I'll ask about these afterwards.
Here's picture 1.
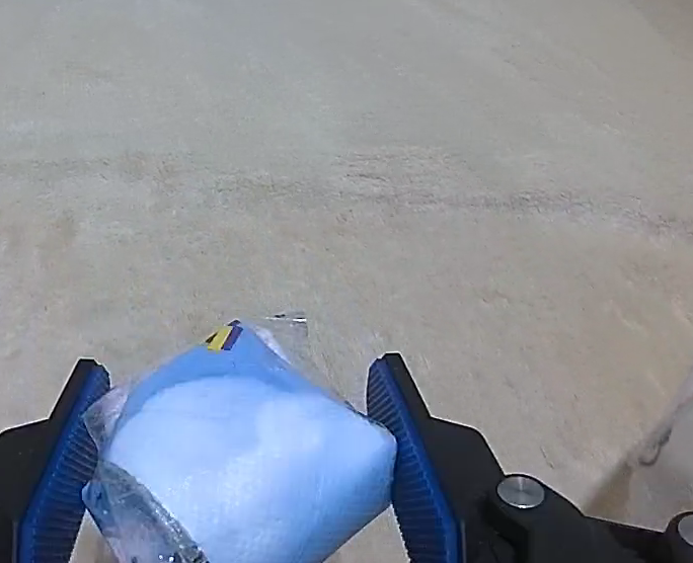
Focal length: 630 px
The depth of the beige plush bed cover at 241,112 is 30cm.
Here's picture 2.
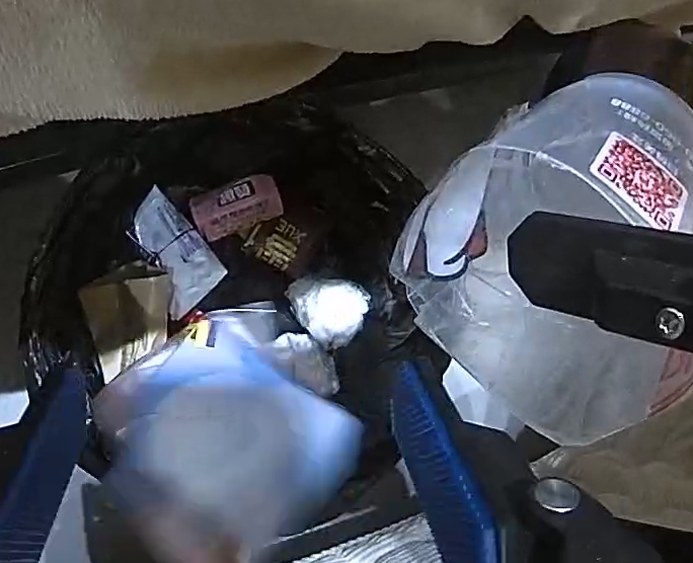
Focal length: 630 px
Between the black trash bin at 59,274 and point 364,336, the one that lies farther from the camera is point 364,336.
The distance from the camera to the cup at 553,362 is 12cm.
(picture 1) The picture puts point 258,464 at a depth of 9cm.
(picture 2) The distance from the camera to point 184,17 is 11cm.
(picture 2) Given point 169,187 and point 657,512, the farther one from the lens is point 169,187.
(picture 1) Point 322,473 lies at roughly 9cm from the camera.
